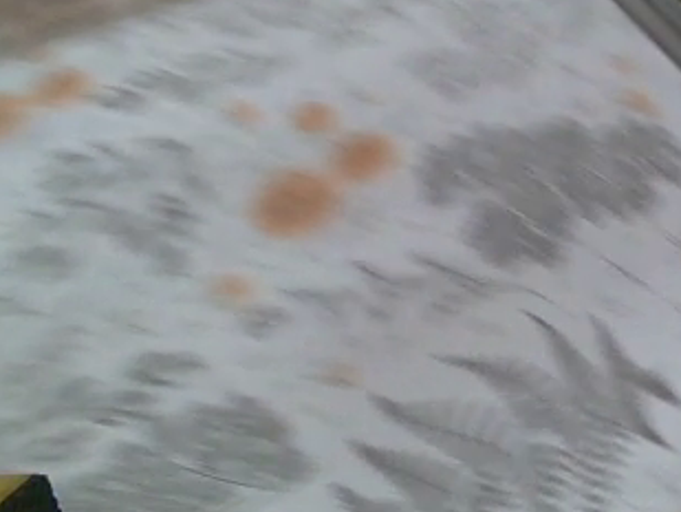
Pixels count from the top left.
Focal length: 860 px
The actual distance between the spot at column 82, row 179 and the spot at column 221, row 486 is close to 18.1 cm.
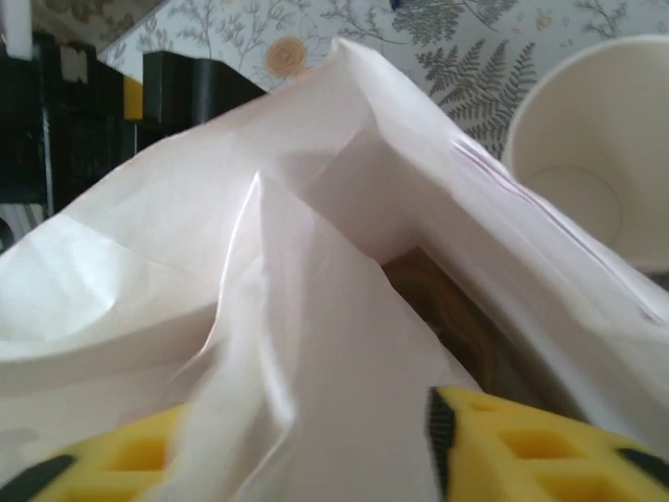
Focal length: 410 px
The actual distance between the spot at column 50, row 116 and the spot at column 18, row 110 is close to 2.4 cm.
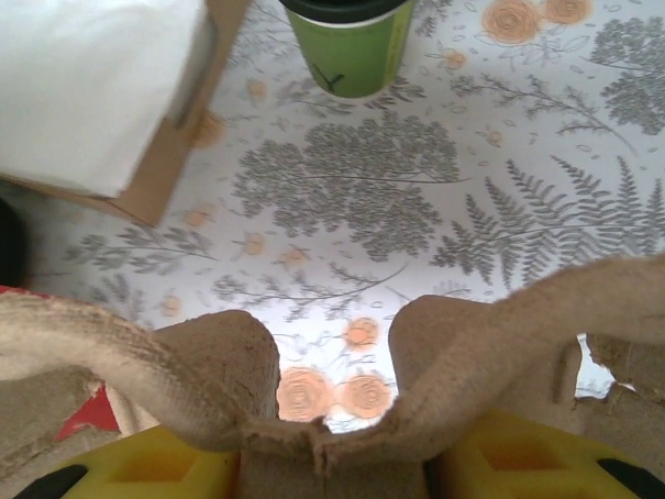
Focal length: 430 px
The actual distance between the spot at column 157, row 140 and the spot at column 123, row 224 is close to 8.0 cm.
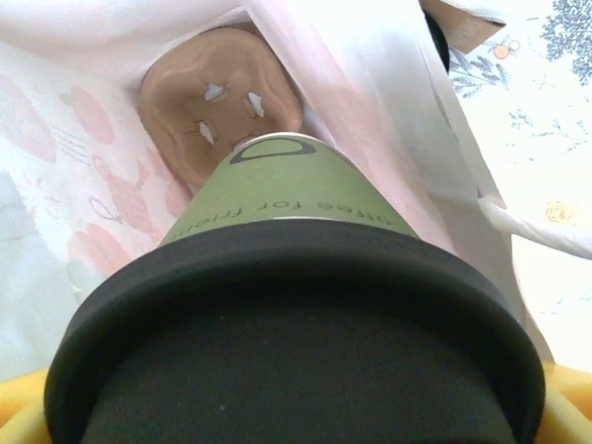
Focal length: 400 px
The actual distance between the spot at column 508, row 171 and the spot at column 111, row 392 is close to 34.6 cm.
